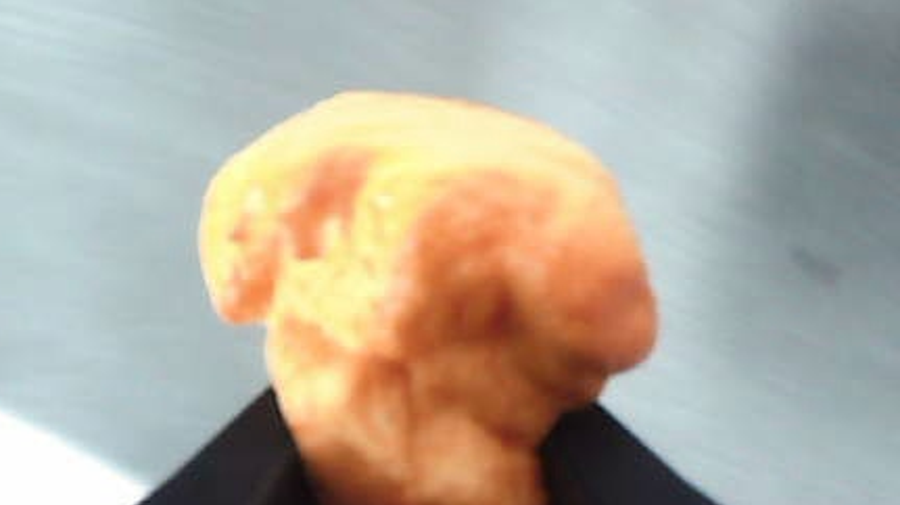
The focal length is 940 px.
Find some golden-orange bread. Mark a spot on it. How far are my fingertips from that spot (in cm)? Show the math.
Where the fingertips would meet: at (425, 369), depth ~ 12.3 cm
Golden-orange bread: at (431, 291), depth ~ 8.3 cm
Ahead = object depth - fingertip depth = 8.3 - 12.3 = -4.0 cm
Right of the fingertips ~ 0.0 cm
Down from the fingertips ~ -1.7 cm
Total distance = sqrt(ahead**2 + right**2 + down**2) = sqrt((-4.0)**2 + 0.0**2 + (-1.7)**2) = 4.3 cm
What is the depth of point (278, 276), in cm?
9.0
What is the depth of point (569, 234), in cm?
8.5
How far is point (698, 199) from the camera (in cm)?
25.0
